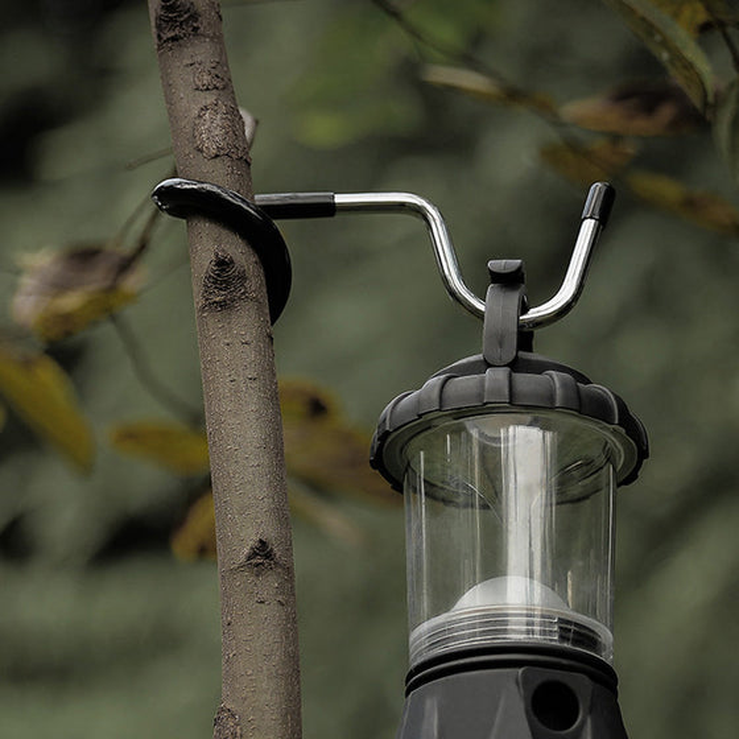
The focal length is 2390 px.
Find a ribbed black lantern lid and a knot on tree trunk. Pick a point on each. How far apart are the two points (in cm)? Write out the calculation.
Ribbed black lantern lid: at (504, 388), depth ~ 98.8 cm
Knot on tree trunk: at (223, 283), depth ~ 100.8 cm
Gap in the image plane ~ 12.6 cm
Depth gap = 100.8 - 98.8 = 2.0 cm
Total distance = sqrt(gap in the image plane**2 + depth gap**2) = sqrt(12.6**2 + 2.0**2) = 12.8 cm
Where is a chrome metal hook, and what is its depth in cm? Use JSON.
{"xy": [374, 202], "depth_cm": 109.4}
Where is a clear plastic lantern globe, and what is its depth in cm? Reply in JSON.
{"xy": [510, 531], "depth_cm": 104.7}
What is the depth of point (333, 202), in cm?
110.8
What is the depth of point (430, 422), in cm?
101.9
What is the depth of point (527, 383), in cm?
99.2
